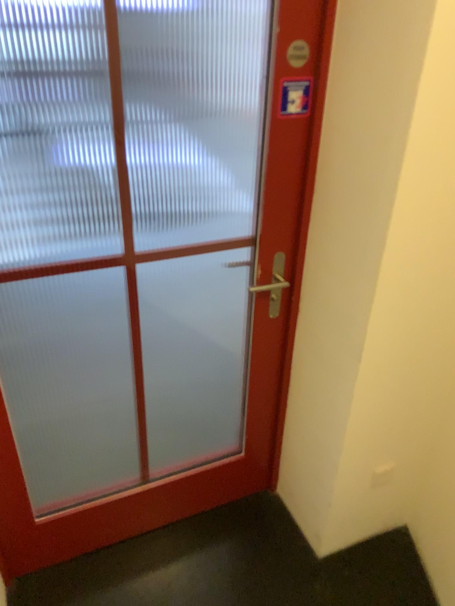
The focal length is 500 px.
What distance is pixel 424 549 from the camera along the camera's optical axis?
1726mm

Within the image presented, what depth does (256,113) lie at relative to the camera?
196cm

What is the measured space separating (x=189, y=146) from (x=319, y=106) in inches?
50.3

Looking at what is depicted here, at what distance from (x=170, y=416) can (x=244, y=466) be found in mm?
597

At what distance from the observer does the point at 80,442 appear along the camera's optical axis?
7.26ft

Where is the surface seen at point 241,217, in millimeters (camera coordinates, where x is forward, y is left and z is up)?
(2307, -71, 367)

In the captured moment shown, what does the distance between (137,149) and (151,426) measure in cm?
145

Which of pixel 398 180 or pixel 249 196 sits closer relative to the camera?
pixel 398 180

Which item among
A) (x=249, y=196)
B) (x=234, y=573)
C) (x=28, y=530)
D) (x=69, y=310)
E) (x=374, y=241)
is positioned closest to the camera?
(x=374, y=241)

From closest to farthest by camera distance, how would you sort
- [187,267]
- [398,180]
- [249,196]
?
[398,180] < [249,196] < [187,267]

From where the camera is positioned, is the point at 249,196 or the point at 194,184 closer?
the point at 249,196

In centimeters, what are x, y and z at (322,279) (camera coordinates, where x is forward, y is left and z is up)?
(142, -27, 5)

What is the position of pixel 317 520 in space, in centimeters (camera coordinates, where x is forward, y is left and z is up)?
(172, -32, -78)

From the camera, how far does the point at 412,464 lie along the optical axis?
177 cm

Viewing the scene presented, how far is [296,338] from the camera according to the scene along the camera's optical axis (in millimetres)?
1629

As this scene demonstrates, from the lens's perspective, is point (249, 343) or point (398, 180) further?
point (249, 343)

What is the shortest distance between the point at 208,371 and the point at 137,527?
1.04 metres

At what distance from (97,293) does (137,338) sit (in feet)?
6.22

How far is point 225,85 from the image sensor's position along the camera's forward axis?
2.11 m

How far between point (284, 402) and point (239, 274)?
89 cm

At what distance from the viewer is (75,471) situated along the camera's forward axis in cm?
207

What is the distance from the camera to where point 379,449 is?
158 cm

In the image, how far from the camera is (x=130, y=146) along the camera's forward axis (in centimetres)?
264
